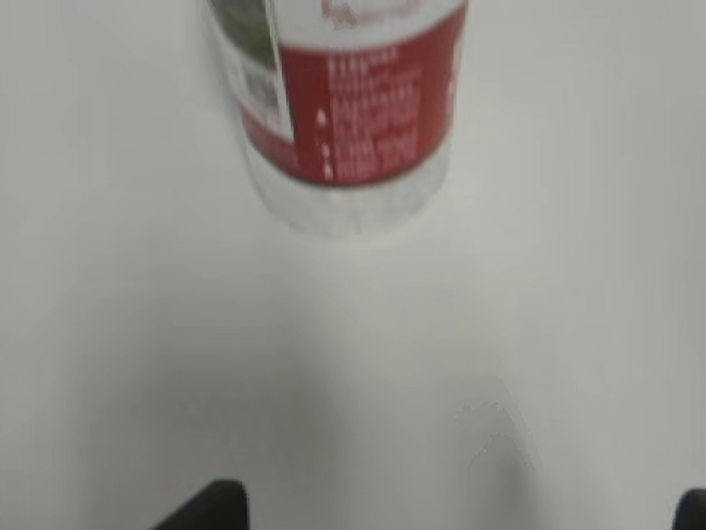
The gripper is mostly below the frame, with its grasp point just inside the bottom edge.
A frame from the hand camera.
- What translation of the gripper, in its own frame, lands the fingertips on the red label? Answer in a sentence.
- Shift 0.023 meters to the left, 0.059 meters up and 0.081 meters forward.
